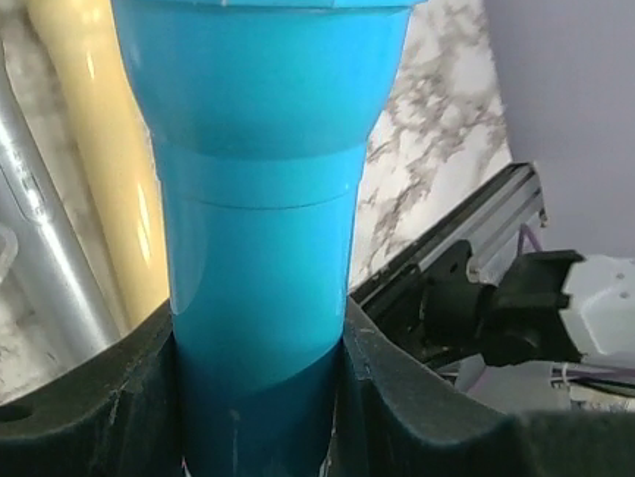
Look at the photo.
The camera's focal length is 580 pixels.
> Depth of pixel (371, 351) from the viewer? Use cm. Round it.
10 centimeters
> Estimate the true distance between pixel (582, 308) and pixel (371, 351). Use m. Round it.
0.37 meters
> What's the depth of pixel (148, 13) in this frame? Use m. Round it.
0.07 meters
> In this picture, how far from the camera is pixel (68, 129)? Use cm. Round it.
29 centimeters
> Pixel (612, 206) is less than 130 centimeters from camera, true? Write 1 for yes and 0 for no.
1
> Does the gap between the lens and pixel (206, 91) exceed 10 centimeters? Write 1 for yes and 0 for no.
0
